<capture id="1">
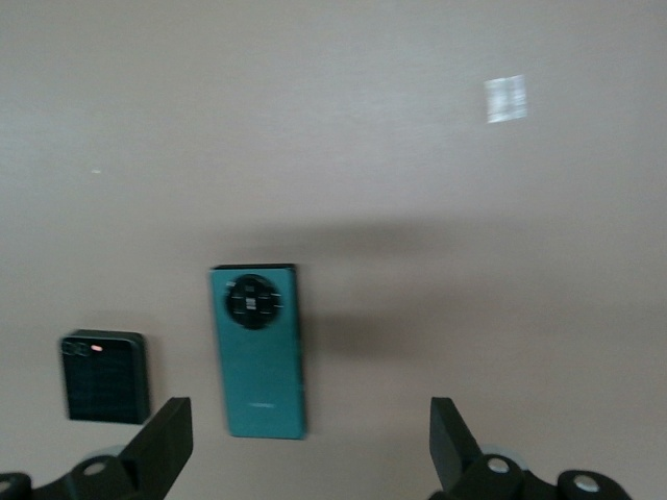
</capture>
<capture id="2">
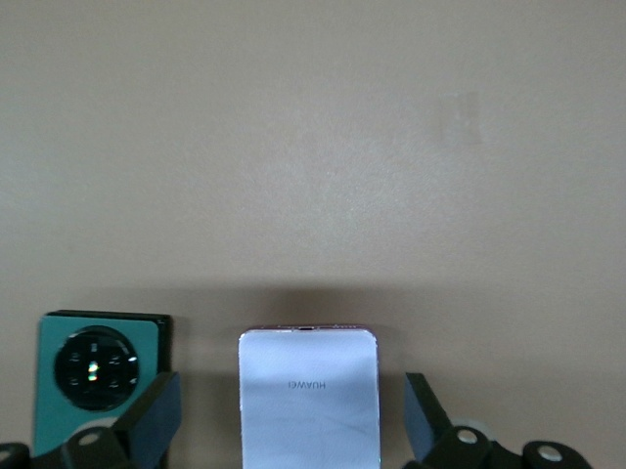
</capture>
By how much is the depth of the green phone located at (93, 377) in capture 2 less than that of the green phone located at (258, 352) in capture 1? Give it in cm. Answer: 13.0 centimeters
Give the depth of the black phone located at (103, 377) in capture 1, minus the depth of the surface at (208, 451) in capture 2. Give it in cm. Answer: 13.5 centimeters
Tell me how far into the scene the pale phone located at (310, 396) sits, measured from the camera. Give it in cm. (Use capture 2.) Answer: 18.4 centimeters
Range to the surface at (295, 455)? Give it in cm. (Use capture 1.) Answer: 36.6 centimeters
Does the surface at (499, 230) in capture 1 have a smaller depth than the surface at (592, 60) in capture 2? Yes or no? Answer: No
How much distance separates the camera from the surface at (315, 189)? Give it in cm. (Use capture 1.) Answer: 31.3 centimeters
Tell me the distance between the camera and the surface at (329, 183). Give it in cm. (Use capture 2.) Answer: 21.5 centimeters
